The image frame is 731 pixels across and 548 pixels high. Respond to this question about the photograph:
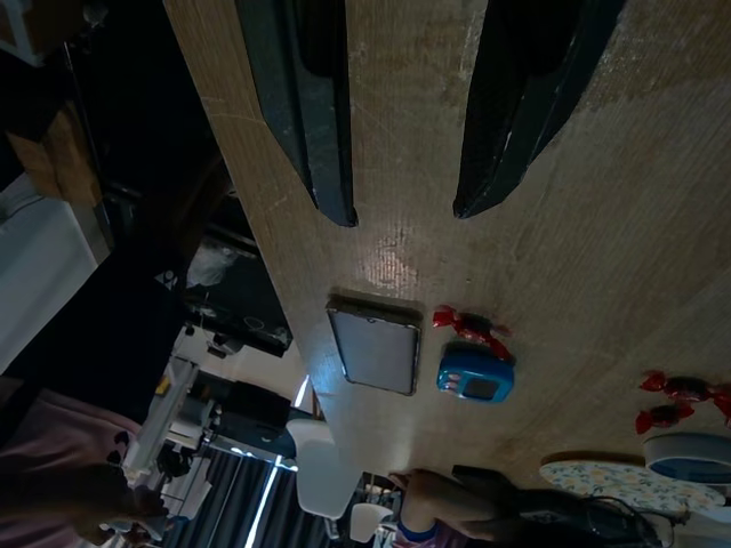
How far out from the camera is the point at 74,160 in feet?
3.59

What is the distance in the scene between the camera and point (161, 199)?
0.98 meters

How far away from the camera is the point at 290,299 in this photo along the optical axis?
1.187ft

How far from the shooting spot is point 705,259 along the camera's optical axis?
0.22 m

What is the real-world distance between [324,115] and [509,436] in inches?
20.85

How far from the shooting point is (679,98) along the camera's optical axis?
0.517 ft

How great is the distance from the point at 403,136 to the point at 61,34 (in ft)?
3.05

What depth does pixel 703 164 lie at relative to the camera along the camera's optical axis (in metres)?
0.18

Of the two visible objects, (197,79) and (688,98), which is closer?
(688,98)

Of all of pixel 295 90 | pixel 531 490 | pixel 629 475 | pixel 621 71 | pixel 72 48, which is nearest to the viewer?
pixel 295 90

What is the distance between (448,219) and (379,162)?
4.9 cm

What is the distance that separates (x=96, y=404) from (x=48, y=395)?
74mm

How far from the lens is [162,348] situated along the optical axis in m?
0.90

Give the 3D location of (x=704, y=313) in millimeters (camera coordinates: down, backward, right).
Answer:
(18, -252, 183)

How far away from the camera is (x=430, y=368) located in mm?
408

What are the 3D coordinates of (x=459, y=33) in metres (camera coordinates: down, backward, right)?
(-0.085, -0.157, 0.030)

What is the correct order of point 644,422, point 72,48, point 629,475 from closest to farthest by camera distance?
point 644,422 → point 629,475 → point 72,48

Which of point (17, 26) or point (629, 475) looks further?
point (17, 26)

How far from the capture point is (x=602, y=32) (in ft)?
0.20

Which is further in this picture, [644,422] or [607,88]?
[644,422]

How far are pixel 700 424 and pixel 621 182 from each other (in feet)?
0.93

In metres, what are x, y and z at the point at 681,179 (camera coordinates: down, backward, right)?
(-0.041, -0.185, 0.125)

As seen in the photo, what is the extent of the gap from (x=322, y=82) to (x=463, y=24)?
0.370 feet
